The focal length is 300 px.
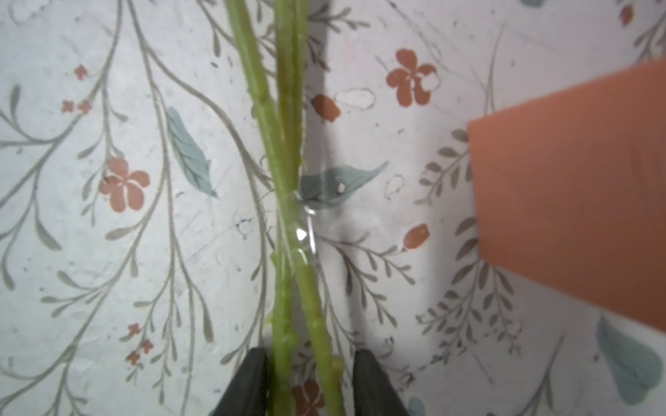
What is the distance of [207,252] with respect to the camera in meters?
0.094

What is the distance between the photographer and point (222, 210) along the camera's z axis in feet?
0.309

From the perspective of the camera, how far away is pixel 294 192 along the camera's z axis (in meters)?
0.095

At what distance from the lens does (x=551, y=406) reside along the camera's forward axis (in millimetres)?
115

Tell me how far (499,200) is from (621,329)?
7.3cm

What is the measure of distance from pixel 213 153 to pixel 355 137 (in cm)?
4.6

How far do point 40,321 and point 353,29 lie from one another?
132mm

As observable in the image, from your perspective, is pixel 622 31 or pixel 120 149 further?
pixel 622 31

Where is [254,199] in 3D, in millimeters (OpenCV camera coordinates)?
(-26, -3, 95)

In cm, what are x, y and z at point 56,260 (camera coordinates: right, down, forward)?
(-8.7, 1.5, 8.8)

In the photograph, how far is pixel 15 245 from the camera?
0.086 m

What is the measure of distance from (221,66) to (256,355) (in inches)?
3.31

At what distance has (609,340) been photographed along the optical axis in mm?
116

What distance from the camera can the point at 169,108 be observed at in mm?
89

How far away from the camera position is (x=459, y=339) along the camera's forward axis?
0.108 meters

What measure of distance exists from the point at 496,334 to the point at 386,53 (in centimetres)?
9.7

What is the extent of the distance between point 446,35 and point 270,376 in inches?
4.72

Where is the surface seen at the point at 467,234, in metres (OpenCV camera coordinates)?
(0.045, 0.008, 0.106)

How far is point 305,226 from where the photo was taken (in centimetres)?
9.8
